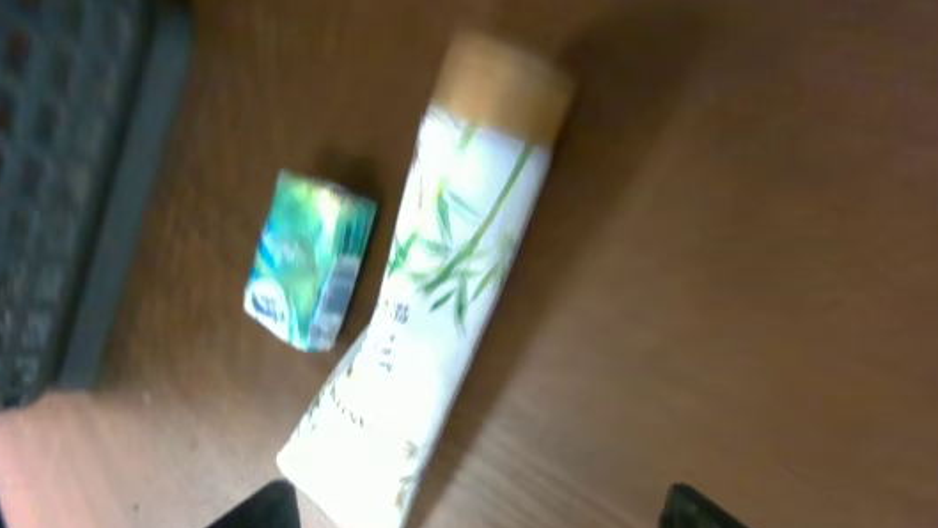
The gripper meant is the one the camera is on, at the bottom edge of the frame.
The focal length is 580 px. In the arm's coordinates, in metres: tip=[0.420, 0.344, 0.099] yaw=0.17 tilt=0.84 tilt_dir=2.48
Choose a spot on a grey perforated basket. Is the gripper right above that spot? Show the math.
Grey perforated basket: pixel (50, 61)
Spot straight below the gripper: (691, 452)
Error right in the picture ≈ -0.362 m
Error up in the picture ≈ 0.226 m
Picture right, in the arm's axes = (cos(yaw), sin(yaw)) = (cos(0.17), sin(0.17)) = (0.986, 0.169)
Picture up, in the arm's axes = (-sin(yaw), cos(yaw)) = (-0.169, 0.986)
Move = error right × picture right + error up × picture up = -0.362 × (0.986, 0.169) + 0.226 × (-0.169, 0.986) = (-0.395, 0.162) m
New position = tip + move = (0.420, 0.344) + (-0.395, 0.162) = (0.025, 0.506) m
Length of the move = √((-0.395)² + 0.162²) = 0.427 m
Lined up (within 0.02 m)? 0.427 ≥ 0.02, so no
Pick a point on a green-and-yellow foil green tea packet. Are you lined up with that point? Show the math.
Green-and-yellow foil green tea packet: pixel (318, 224)
Spot straight below the gripper: (691, 452)
Error right in the picture ≈ -0.160 m
Error up in the picture ≈ 0.096 m
Picture right, in the arm's axes = (cos(yaw), sin(yaw)) = (cos(0.17), sin(0.17)) = (0.986, 0.169)
Picture up, in the arm's axes = (-sin(yaw), cos(yaw)) = (-0.169, 0.986)
Move = error right × picture right + error up × picture up = -0.160 × (0.986, 0.169) + 0.096 × (-0.169, 0.986) = (-0.174, 0.068) m
New position = tip + move = (0.420, 0.344) + (-0.174, 0.068) = (0.246, 0.412) m
Length of the move = √((-0.174)² + 0.068²) = 0.187 m
Lined up (within 0.02 m)? 0.187 ≥ 0.02, so no
